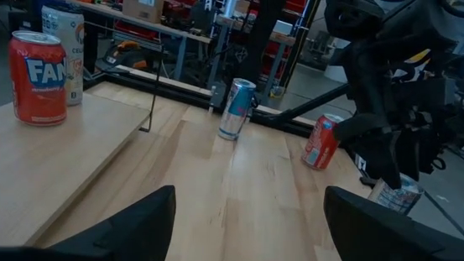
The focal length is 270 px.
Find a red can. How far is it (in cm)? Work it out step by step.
Location: (38, 54)
Opposite edges: (37, 33), (37, 124)
Size in the image = 124 - 33 = 91 px
Actual size ~ 12.5 cm
Depth = focal length * actual size / size in the image = 270 * 12.5 / 91 = 37.1 cm
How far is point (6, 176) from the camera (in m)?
0.302
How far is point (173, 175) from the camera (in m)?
0.465
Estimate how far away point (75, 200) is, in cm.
35.6
